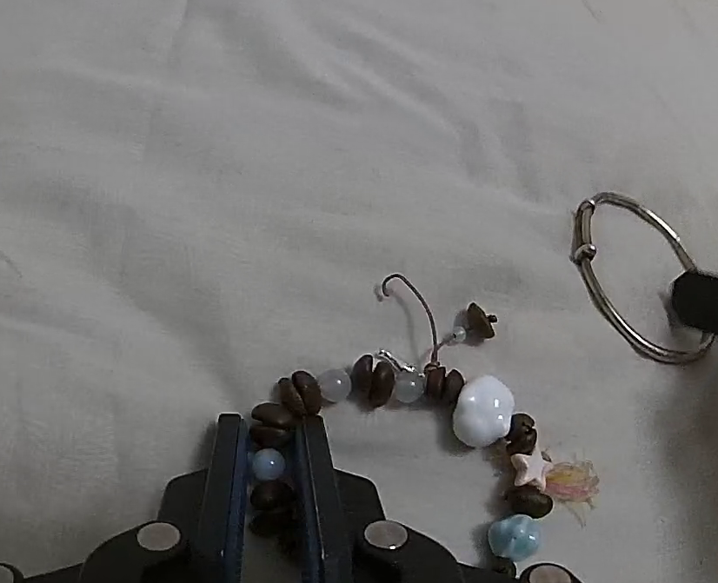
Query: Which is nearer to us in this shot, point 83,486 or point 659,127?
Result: Point 83,486.
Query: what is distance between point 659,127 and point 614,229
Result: Approx. 109 millimeters.
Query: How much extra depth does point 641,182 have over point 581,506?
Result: Approx. 85 millimeters.
